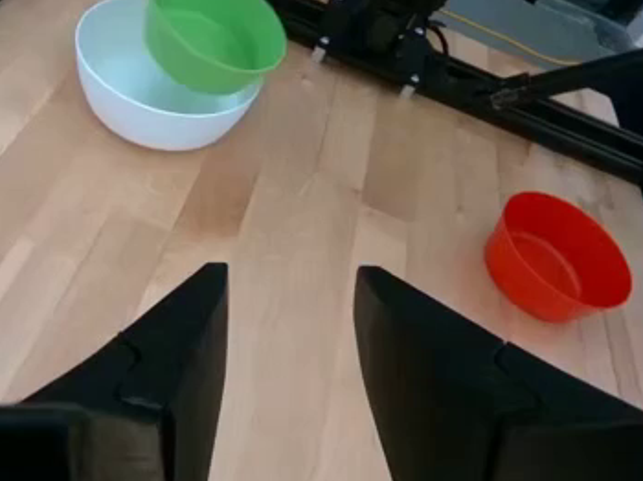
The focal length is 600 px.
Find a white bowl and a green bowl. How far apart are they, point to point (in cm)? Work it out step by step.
White bowl: at (166, 116), depth ≈ 45.1 cm
Green bowl: at (215, 39), depth ≈ 50.0 cm
Offset in the image plane ≈ 7.9 cm
Depth offset = 50.0 − 45.1 = 4.9 cm
Straight-line distance = √(offset in the image plane² + depth offset²) = √(7.9² + 4.9²) = 9.3 cm
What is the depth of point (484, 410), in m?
0.061
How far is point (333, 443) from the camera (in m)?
0.376
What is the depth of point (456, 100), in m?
0.667
